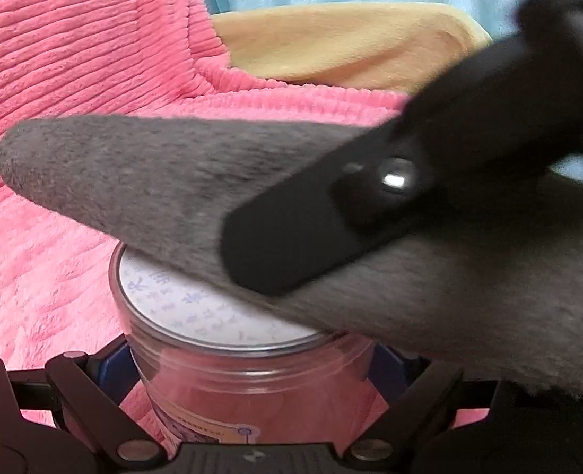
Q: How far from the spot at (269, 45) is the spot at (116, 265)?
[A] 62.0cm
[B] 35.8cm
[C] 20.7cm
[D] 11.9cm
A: [A] 62.0cm
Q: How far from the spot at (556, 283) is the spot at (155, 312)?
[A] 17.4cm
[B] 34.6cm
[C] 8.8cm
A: [C] 8.8cm
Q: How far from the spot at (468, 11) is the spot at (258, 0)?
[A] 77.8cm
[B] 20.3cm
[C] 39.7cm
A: [C] 39.7cm
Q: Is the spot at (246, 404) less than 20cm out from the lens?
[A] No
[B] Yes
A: [B] Yes
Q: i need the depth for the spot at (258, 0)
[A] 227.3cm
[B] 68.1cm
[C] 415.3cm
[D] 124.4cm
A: [B] 68.1cm
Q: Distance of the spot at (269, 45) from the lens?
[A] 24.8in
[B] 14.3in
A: [A] 24.8in
